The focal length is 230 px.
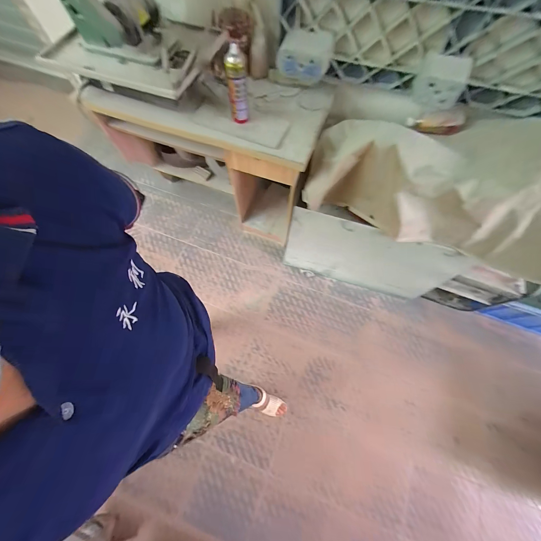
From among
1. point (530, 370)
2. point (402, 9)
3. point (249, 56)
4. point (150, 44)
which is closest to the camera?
point (402, 9)

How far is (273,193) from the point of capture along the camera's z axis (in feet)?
5.247

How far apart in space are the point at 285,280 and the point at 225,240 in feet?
1.567

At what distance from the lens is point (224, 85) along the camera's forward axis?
102.1 cm

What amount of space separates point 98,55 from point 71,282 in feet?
3.965

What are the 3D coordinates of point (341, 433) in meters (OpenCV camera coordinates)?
(0.347, 0.798, 1.144)

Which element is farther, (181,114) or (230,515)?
(230,515)

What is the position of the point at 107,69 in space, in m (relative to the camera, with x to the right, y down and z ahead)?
(-0.597, -0.734, 0.854)

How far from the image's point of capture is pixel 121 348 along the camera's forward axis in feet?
0.687

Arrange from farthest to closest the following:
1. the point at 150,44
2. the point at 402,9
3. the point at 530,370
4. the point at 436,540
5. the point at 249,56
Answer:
the point at 530,370 > the point at 436,540 > the point at 249,56 > the point at 150,44 > the point at 402,9

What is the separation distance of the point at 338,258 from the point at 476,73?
83.0cm

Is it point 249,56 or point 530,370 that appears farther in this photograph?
point 530,370

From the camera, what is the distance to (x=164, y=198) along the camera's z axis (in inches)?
65.64

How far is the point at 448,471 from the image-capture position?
1.127m

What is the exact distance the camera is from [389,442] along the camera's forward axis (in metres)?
1.142

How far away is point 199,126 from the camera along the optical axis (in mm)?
939

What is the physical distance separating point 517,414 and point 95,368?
189.9 centimetres

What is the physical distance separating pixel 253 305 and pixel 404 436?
3.308 feet

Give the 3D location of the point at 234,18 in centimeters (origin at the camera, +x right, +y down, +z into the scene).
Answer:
(-14.7, -101.7, 94.3)

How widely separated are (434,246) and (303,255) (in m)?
0.612

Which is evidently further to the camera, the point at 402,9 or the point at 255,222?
the point at 255,222

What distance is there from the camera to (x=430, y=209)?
846 millimetres

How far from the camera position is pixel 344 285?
56.56 inches
